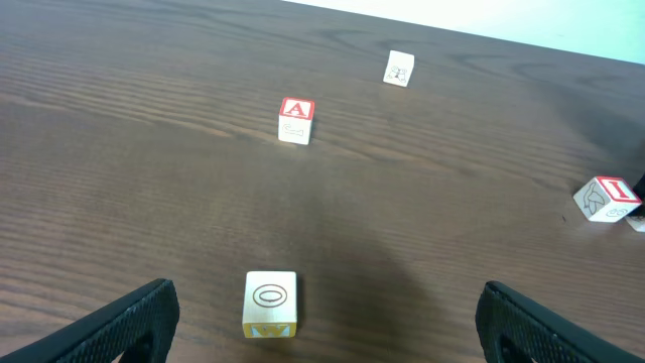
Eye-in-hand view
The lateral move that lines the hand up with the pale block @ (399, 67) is 9 centimeters to the right.
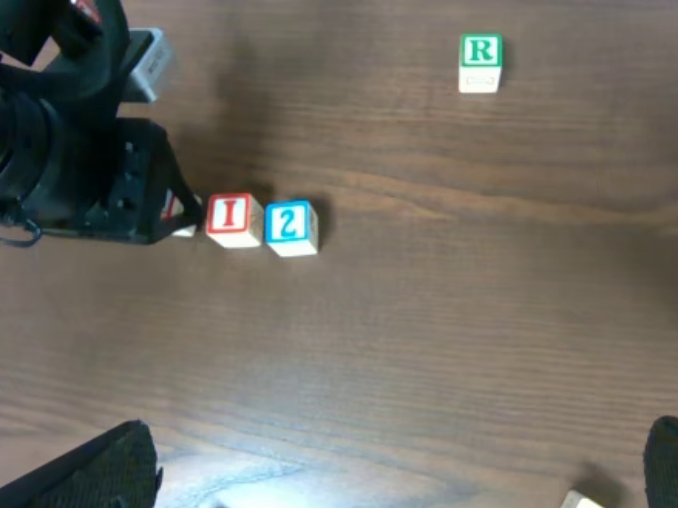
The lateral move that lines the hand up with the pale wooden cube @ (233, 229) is 11 centimeters to the left.
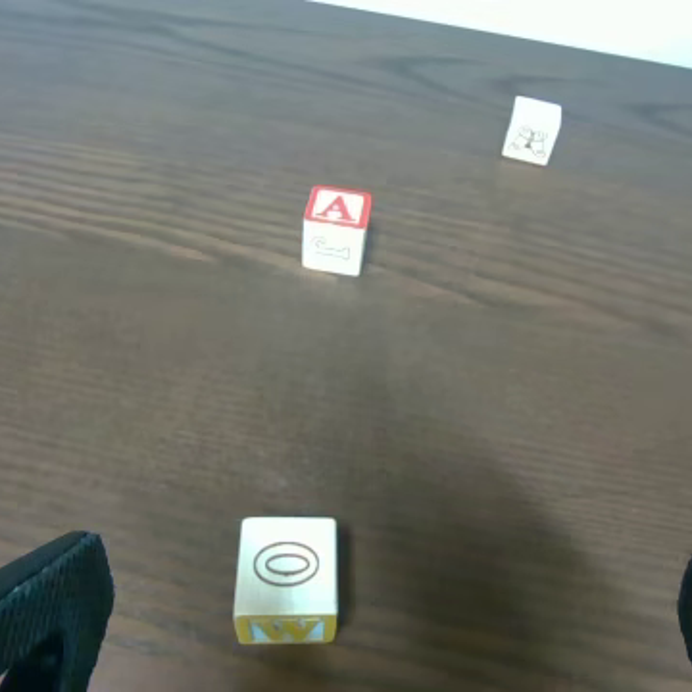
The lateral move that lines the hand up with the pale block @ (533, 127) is 9 centimeters to the right.
